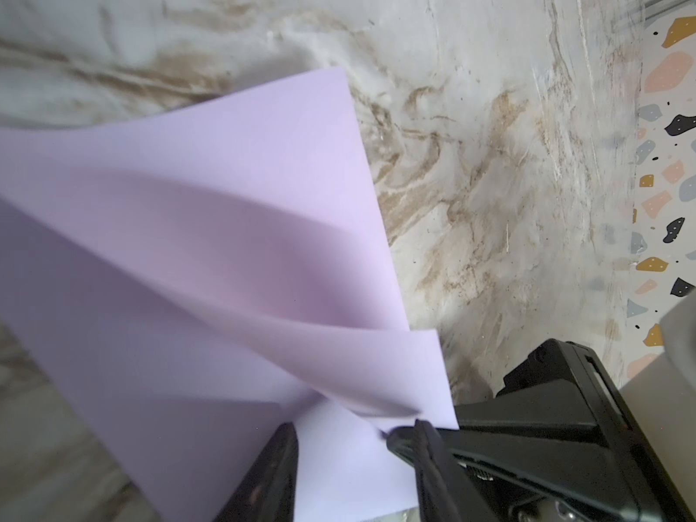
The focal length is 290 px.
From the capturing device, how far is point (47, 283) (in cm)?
6.2

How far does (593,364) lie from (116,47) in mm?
208

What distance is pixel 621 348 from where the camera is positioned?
0.48m

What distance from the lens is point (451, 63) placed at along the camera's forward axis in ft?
0.49

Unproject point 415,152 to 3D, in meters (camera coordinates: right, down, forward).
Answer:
(0.030, -0.045, 0.133)

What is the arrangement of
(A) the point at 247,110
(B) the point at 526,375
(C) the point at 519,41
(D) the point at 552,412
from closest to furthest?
(A) the point at 247,110 < (D) the point at 552,412 < (B) the point at 526,375 < (C) the point at 519,41

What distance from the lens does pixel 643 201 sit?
1.755 ft

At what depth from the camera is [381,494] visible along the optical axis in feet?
0.39

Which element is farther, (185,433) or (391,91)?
(391,91)

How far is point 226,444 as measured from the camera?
0.08 metres

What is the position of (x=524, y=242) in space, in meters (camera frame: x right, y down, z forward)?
(0.129, -0.012, 0.210)

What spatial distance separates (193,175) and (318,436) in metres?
0.09

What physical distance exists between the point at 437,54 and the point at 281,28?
8.3cm

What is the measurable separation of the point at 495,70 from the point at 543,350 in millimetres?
152

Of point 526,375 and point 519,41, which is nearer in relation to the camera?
point 526,375

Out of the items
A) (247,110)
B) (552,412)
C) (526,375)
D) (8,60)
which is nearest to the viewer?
(8,60)

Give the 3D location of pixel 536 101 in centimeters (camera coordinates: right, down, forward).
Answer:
(13.9, -10.9, 21.6)

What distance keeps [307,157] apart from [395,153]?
4.5cm

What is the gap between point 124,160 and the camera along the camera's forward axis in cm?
7.0

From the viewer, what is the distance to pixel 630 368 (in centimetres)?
53.9

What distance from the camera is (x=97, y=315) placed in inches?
2.65

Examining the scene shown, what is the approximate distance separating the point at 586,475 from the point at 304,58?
0.17m
